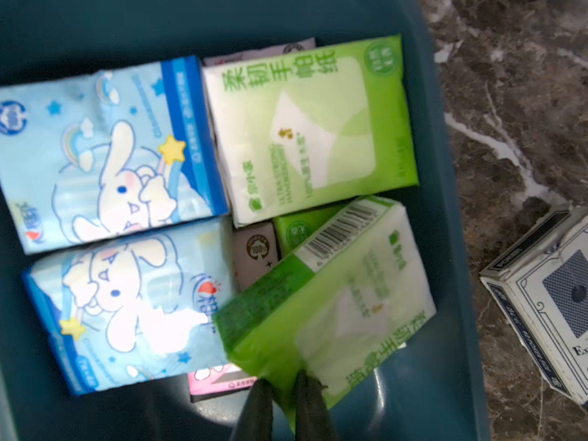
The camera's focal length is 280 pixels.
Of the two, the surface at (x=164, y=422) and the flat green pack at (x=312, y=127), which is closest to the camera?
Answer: the flat green pack at (x=312, y=127)
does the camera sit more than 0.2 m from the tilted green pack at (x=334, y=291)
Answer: no
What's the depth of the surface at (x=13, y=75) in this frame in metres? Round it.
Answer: approximately 0.10 m
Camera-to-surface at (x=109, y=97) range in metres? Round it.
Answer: approximately 0.09 m
